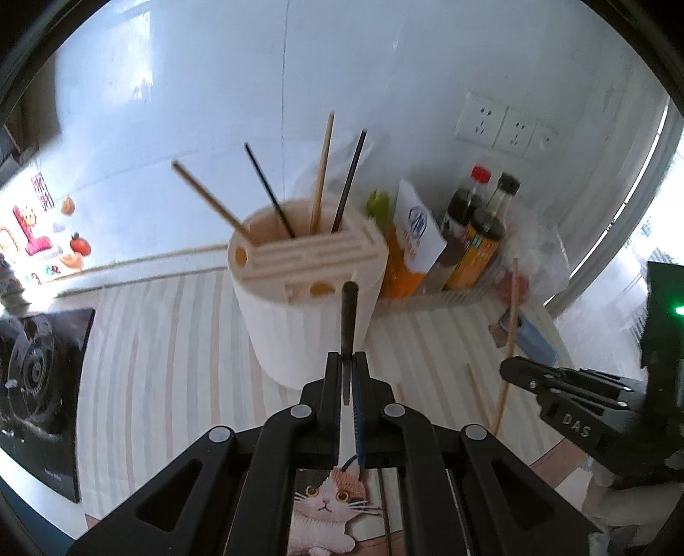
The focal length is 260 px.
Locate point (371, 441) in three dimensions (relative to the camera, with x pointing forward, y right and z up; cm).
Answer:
(7.0, 0.8, -4.7)

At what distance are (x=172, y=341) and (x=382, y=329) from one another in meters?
0.35

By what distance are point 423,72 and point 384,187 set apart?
201 mm

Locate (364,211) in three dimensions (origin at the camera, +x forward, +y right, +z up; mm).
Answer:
(386, 29, 117)

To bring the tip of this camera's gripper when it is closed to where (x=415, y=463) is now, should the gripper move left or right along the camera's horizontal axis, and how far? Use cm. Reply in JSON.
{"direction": "right", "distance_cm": 1.8}

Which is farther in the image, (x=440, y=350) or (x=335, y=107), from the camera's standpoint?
(x=440, y=350)

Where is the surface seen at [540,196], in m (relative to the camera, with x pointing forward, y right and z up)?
(0.455, 0.451, 0.213)

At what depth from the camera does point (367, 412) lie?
0.265 ft

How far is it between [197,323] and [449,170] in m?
0.50

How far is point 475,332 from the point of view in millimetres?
430

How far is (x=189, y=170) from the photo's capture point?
30.1 centimetres

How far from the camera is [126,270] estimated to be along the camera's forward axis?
0.39m

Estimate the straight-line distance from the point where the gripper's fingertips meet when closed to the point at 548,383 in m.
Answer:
0.15

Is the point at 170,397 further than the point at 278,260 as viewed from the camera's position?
Yes

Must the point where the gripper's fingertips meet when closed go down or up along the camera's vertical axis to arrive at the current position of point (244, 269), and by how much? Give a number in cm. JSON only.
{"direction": "up", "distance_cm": 5.0}

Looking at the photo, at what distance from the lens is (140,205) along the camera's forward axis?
315 mm

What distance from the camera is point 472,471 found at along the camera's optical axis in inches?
2.06

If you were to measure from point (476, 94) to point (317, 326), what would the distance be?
15.43 inches

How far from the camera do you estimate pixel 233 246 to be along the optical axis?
219mm

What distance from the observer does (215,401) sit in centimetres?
31.6

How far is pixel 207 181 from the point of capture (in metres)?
0.33

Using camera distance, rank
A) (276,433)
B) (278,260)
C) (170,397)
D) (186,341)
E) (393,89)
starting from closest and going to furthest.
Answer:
1. (276,433)
2. (278,260)
3. (393,89)
4. (170,397)
5. (186,341)

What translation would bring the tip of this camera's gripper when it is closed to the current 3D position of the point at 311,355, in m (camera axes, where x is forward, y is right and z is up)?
(0.125, -0.034, -0.032)

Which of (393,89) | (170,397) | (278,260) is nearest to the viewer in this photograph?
(278,260)

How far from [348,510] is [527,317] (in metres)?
0.50

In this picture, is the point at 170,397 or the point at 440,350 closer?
the point at 170,397

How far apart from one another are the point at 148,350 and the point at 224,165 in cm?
32.0
